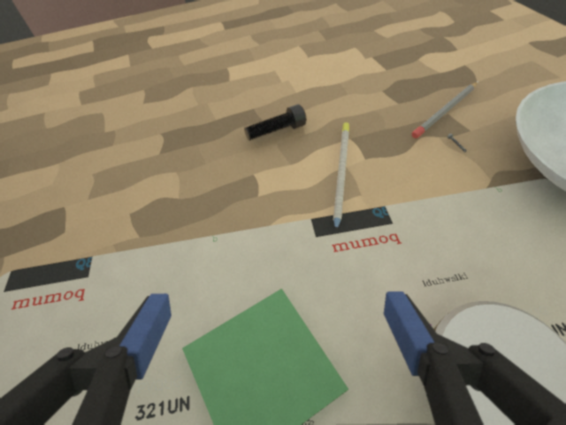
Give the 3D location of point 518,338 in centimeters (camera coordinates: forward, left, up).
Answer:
(20.5, -14.2, -7.6)

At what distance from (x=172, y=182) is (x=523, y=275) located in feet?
1.058

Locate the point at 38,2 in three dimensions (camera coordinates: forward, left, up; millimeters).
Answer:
(1229, 881, 757)

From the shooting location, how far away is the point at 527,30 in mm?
489

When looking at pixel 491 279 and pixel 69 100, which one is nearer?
pixel 491 279

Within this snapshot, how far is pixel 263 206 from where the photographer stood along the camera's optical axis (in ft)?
1.062

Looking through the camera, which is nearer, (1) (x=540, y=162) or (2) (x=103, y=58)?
(1) (x=540, y=162)

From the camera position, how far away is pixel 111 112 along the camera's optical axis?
0.430 meters

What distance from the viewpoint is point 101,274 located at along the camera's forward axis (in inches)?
11.39

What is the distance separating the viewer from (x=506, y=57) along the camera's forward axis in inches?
17.76

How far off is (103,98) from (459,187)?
443mm

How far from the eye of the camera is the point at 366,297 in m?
0.263

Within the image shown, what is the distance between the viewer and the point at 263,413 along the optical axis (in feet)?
0.712

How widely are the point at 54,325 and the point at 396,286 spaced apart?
0.879 ft

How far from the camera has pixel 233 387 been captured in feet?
0.745

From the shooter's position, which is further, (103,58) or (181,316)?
(103,58)

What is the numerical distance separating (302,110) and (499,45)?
316mm
